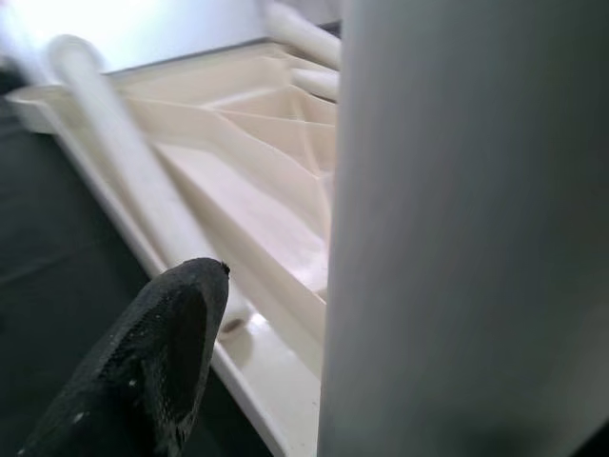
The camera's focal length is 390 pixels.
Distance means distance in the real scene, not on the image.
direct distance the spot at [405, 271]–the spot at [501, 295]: 1.2 centimetres
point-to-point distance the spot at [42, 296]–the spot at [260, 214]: 15.2 centimetres
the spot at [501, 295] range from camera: 4.3 centimetres
